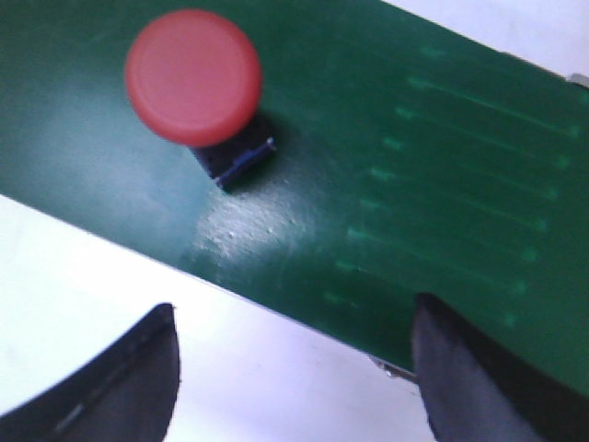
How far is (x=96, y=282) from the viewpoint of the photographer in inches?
10.36

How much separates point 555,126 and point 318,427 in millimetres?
200

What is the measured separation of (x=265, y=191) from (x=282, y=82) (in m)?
0.050

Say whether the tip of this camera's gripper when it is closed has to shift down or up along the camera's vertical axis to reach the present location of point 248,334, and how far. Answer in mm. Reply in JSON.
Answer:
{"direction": "down", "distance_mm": 40}

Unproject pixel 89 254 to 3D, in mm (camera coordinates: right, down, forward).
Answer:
(-117, 26, 265)

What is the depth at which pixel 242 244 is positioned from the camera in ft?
0.649

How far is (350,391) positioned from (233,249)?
4.93 inches

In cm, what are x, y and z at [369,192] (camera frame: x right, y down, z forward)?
(3.5, -0.8, 20.2)

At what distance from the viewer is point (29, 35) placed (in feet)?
0.663

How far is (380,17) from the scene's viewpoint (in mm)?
209

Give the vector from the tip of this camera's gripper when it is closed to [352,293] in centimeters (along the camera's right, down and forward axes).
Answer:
(2.3, 0.4, 8.2)

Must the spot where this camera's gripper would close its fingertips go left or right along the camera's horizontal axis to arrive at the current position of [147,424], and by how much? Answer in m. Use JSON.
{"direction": "left", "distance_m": 0.032}

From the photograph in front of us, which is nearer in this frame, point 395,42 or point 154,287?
point 395,42

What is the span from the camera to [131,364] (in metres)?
0.085

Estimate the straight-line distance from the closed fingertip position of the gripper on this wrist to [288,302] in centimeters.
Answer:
8.1

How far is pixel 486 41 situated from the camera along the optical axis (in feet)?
0.934

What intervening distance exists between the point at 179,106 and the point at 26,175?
11.9 centimetres

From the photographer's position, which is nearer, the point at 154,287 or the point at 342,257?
the point at 342,257

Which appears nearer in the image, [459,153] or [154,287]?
[459,153]

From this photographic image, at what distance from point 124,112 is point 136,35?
0.035m

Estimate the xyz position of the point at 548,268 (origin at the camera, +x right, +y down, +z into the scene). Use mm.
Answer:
(114, 26, 203)

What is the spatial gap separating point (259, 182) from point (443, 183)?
82mm

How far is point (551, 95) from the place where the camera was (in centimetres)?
20.9

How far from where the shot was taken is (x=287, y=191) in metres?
0.200

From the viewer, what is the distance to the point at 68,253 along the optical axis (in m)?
0.264
